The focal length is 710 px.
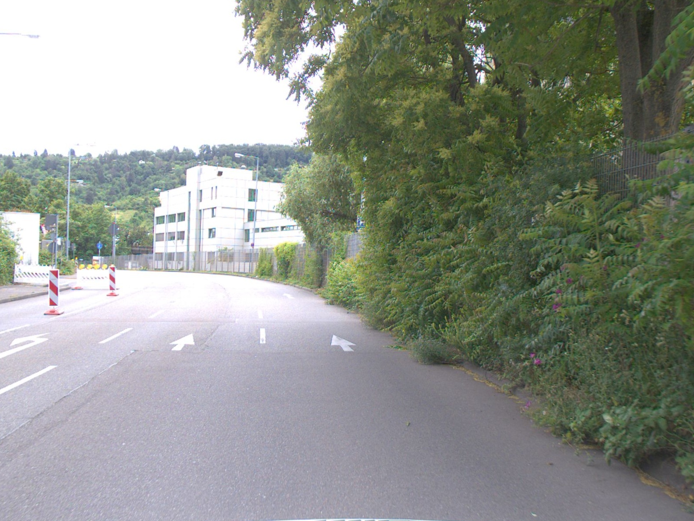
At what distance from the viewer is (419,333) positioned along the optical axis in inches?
546

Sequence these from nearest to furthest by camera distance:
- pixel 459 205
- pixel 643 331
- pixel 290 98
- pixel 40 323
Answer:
pixel 643 331, pixel 459 205, pixel 290 98, pixel 40 323

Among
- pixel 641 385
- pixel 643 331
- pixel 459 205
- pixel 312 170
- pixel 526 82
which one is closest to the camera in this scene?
pixel 641 385

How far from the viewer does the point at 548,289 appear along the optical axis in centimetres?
730

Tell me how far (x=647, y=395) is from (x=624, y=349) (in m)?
0.59

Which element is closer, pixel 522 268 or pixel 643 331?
pixel 643 331

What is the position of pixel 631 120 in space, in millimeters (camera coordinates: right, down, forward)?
(3898, -1831, 9861)

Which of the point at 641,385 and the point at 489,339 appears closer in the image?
the point at 641,385

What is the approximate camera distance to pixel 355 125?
1393 cm

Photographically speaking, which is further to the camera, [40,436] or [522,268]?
[522,268]

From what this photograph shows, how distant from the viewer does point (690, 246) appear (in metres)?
4.33

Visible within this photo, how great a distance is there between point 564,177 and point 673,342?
262cm

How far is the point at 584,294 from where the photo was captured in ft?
19.9

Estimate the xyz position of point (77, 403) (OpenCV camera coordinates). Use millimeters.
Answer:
(-3010, 1525, 7878)

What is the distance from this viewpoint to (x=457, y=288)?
973cm

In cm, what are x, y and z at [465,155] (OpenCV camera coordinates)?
(184, -156, 1114)

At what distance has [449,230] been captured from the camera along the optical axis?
1172 cm

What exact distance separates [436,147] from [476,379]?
196 inches

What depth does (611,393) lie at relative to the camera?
19.3 feet

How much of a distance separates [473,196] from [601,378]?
15.8 feet

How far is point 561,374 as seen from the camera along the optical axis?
23.2 feet

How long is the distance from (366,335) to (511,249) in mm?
7543

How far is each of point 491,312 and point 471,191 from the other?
8.73 feet
